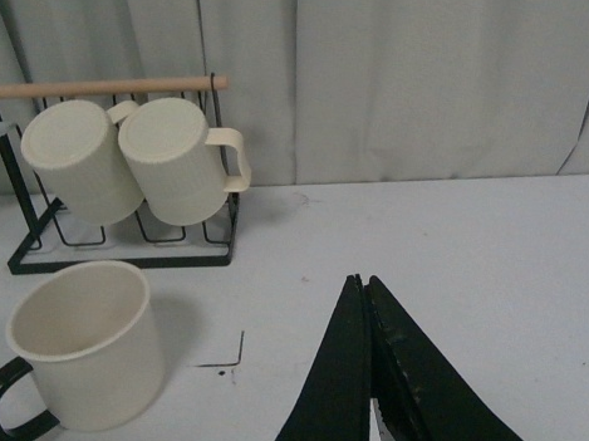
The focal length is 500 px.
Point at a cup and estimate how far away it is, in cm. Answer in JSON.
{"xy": [82, 331], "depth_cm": 39.9}
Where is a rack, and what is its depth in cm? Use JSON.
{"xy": [166, 249], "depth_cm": 53.1}
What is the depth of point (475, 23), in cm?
51.5
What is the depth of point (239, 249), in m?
0.54
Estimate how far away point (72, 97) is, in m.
0.49
